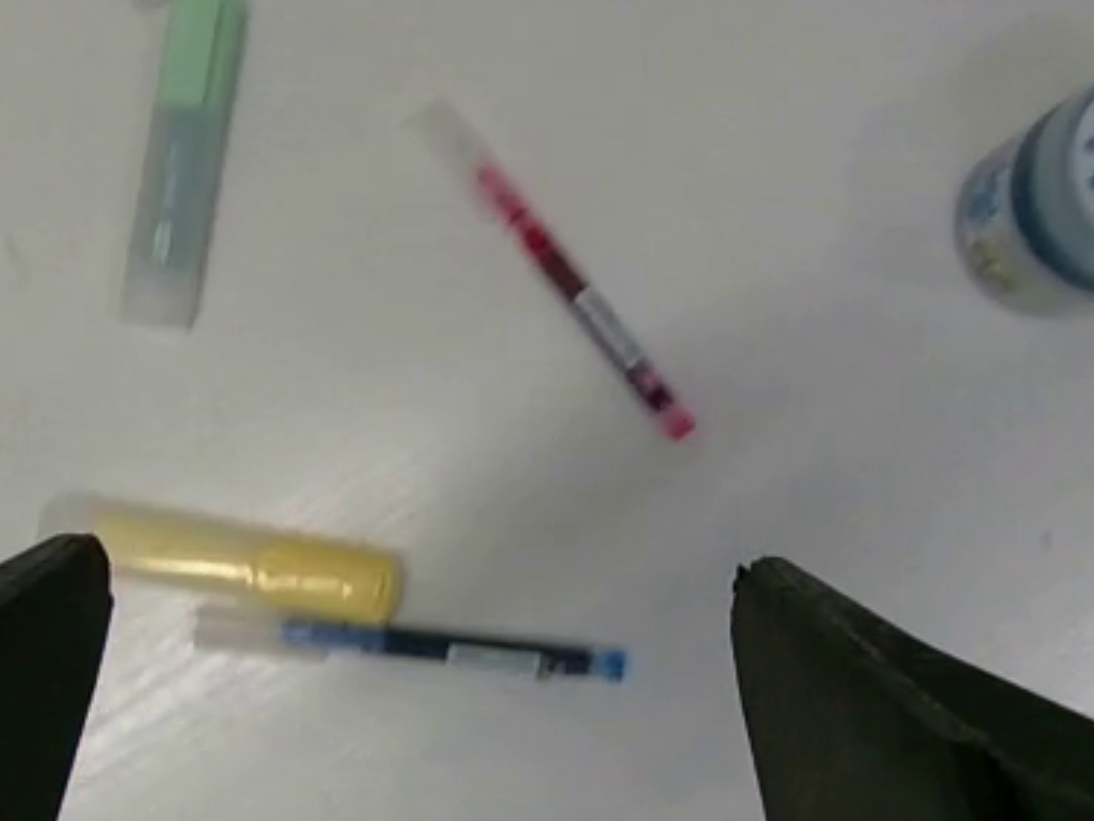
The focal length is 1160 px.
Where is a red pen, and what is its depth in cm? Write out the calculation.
Position in the image: (558, 268)
Opposite edges: (429, 109), (687, 432)
Apparent size = √((687 − 429)² + (432 − 109)²) = 413 px
True size ≈ 14.1 cm
Depth = focal length × true size ÷ apparent size = 1160 × 14.1 ÷ 413 = 39.6 cm
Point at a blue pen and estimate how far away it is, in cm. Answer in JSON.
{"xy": [417, 649], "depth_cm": 37.5}
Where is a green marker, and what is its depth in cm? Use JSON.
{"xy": [186, 153], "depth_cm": 38.2}
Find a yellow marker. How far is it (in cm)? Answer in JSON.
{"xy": [227, 555], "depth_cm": 37.2}
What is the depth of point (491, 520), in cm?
38.4
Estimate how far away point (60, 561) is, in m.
0.136
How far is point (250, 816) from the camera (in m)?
0.376
